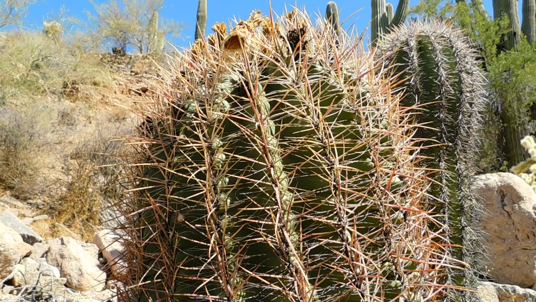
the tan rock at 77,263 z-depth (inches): 95.7
